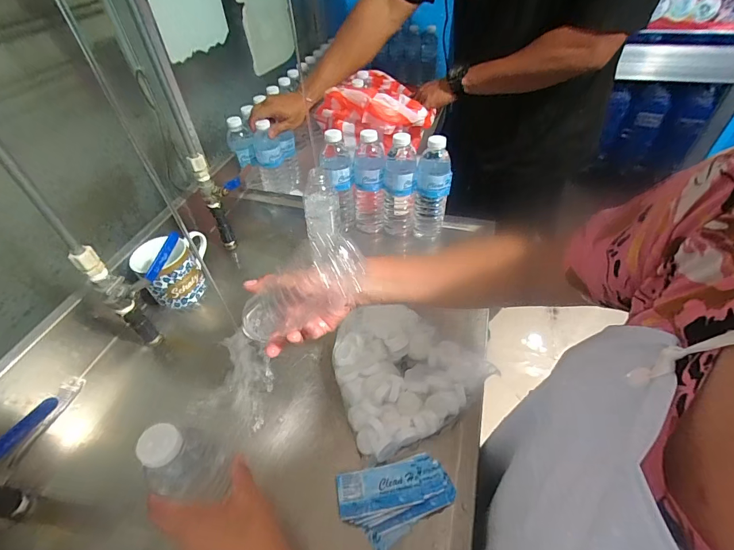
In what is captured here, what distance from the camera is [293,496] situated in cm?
55.6

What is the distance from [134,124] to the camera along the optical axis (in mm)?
699

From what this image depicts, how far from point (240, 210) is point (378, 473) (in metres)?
0.69

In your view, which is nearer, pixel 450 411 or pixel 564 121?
pixel 450 411

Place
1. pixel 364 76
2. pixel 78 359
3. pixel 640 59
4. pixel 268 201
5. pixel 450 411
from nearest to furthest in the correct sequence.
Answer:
pixel 450 411, pixel 78 359, pixel 268 201, pixel 364 76, pixel 640 59

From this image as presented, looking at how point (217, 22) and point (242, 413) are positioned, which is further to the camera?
point (217, 22)

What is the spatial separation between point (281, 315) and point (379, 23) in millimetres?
758

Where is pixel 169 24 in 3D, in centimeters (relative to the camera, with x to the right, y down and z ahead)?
(-44.2, -55.9, 80.6)

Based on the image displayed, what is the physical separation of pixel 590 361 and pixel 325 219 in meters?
0.44

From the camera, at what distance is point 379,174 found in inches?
26.42

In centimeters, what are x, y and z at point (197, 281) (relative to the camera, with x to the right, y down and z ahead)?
(-30.5, 1.1, 65.0)

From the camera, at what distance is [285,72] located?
990mm

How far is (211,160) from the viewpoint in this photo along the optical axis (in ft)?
2.67

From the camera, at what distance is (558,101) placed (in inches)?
33.62

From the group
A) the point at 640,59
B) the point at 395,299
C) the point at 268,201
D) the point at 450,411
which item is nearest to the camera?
the point at 395,299

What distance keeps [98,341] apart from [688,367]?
745 millimetres

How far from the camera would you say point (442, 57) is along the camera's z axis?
4.511ft

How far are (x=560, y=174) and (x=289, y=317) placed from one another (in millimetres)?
997

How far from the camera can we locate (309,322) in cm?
42.4

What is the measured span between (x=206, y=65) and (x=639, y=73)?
4.383 feet

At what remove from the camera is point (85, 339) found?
0.59 meters

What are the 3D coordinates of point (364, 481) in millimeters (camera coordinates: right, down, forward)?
(-3, 259, 452)

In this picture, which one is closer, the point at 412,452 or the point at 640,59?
the point at 412,452
